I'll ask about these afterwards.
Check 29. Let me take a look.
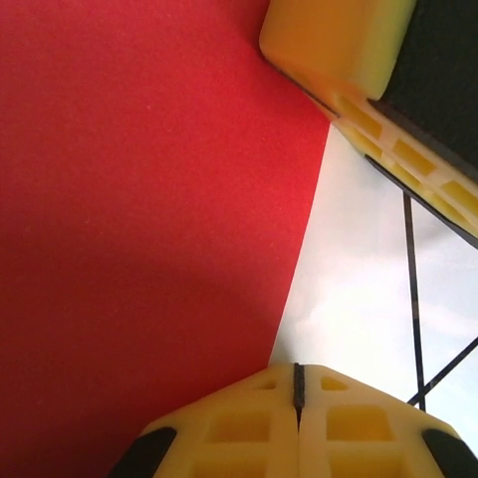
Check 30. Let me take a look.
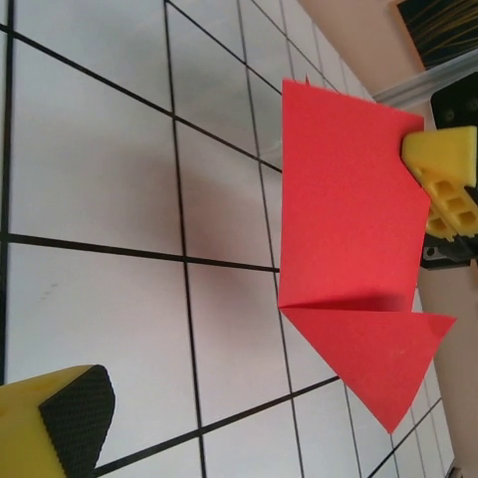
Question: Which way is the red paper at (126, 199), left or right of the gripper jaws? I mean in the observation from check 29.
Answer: Left.

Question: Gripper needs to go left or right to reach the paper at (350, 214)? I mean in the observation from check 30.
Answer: Right.

